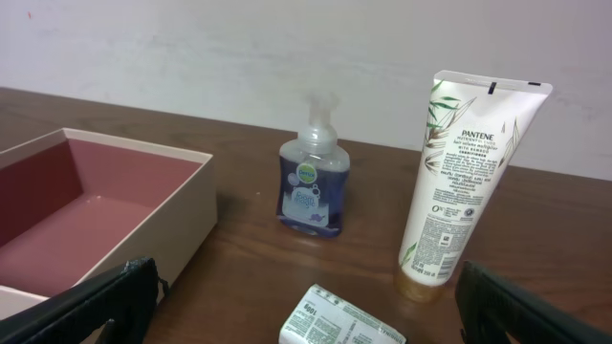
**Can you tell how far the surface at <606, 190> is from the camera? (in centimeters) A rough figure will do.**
53 cm or so.

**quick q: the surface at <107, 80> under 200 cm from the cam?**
yes

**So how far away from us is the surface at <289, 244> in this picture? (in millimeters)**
The depth is 357 mm.

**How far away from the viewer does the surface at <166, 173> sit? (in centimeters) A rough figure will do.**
It's roughly 35 cm from the lens.

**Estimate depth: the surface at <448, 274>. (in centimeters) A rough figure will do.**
It's 29 cm away.

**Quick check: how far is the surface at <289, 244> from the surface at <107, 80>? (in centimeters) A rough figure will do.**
I'd say 58 cm.

